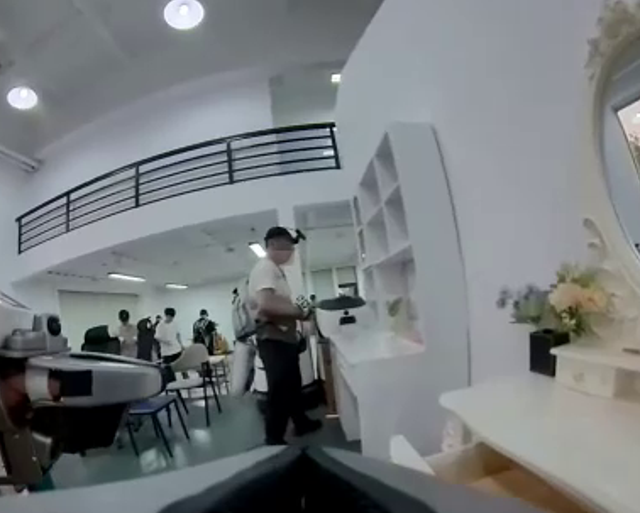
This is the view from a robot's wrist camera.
Input: How far is the point at x=331, y=302 from me, looking through this camera? I need it in meters. Roughly is fine.
Output: About 2.8 meters
Input: Camera distance of the point at x=317, y=182? I need it in meters. Roughly is fine.
Output: About 3.8 meters
Input: Is the point at x=126, y=330 or is the point at x=266, y=127 the farther one from the camera?
Output: The point at x=266, y=127
Input: Farther one, the point at x=104, y=207 or the point at x=515, y=468?
Output: The point at x=104, y=207
Input: Please compute the straight-line distance between the point at x=266, y=127 and the point at x=126, y=330. I need it in meters. Roughly is fine.
Output: About 3.7 meters
